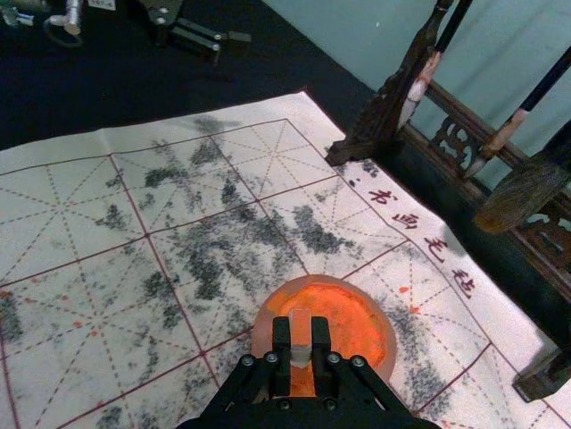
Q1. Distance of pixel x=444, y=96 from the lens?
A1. 0.299 m or so.

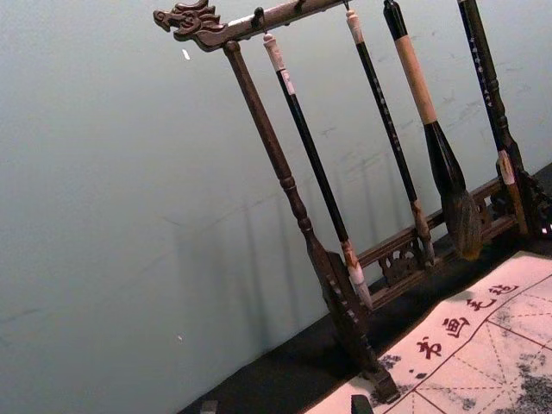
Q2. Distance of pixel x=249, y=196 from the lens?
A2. 0.343 m or so.

